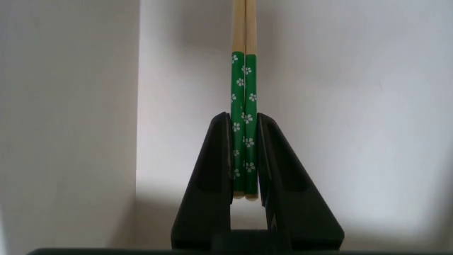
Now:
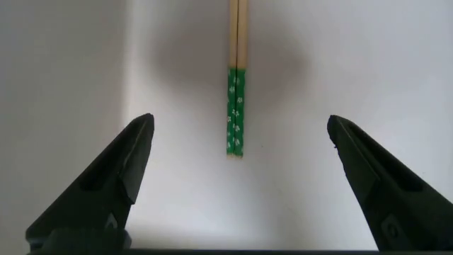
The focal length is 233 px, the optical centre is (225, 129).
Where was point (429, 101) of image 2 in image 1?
[425, 72]
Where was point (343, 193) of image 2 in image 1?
[339, 159]
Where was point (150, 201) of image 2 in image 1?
[159, 167]
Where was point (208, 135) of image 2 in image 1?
[212, 105]
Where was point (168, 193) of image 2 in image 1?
[175, 159]
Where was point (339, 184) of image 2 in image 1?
[335, 151]
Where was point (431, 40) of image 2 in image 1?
[431, 11]
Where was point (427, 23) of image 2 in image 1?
out of view
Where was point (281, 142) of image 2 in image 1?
[281, 111]
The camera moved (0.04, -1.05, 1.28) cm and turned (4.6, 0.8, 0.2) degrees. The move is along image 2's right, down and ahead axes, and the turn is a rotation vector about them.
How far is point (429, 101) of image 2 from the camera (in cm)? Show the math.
Same point in image 1: (425, 72)
Lens distortion: small
Without the rotation = (425, 72) rotated by (-4.6, -0.8, -0.2) degrees = (416, 91)
Shift in x = 416 - 429 = -13 px
Pixels from centre = 416 - 225 = 191 px
Depth = (focal length * move right - pixels from centre * move ahead) / shift = (233 * 0.04 - 191 * 1.28) / (-13) = (9.32 - 244.48) / (-13) = -235.16 / (-13) = 18.1 cm
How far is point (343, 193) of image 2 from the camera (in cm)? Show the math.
Same point in image 1: (339, 159)
Lens distortion: small
Without the rotation = (339, 159) rotated by (-4.6, -0.8, -0.2) degrees = (337, 178)
Shift in y = 178 - 193 = -15 px
Pixels from centre = 178 - 129 = 49 px
Depth = (focal length * move down - pixels from centre * move ahead) / shift = (233 * (-1.05) - 49 * 1.28) / (-15) = (-244.65 - 62.72) / (-15) = -307.37 / (-15) = 20.5 cm
